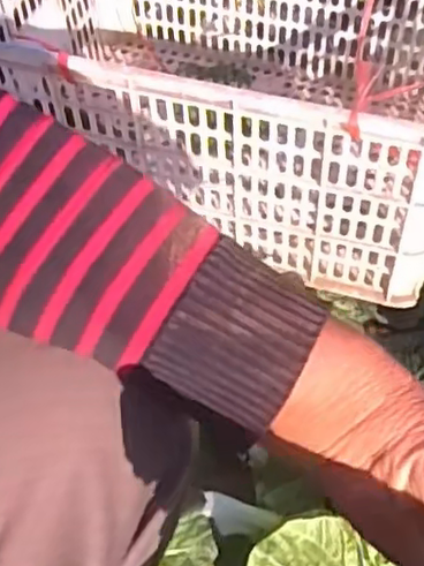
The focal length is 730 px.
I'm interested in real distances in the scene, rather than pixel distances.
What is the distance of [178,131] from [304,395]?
0.519 metres

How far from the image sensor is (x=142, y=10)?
3.692 ft

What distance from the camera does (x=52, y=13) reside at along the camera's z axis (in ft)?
3.231

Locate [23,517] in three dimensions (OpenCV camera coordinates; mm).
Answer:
(-76, 92, 328)

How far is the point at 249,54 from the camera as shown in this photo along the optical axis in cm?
112.9

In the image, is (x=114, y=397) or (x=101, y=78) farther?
(x=101, y=78)

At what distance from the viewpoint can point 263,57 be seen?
1124 millimetres

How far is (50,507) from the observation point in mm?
328

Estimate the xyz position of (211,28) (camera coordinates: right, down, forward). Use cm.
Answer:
(-0.3, -40.5, 112.3)

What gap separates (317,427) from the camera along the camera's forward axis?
300mm

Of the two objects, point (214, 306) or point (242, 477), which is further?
point (242, 477)

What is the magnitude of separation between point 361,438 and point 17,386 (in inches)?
5.55

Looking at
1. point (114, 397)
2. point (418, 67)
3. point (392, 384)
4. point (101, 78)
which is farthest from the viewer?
point (418, 67)

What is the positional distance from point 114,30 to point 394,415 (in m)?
1.003

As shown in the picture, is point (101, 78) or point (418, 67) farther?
point (418, 67)

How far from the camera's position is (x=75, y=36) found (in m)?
1.056

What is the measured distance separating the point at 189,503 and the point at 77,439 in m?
0.449

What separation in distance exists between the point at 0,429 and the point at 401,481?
0.527 ft

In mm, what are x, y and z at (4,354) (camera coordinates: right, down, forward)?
(-87, 28, 327)

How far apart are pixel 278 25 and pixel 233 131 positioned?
416 mm

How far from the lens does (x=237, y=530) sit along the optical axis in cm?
73.0

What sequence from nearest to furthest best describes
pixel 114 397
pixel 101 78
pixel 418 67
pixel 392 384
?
pixel 392 384
pixel 114 397
pixel 101 78
pixel 418 67

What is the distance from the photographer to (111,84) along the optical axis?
0.737 m
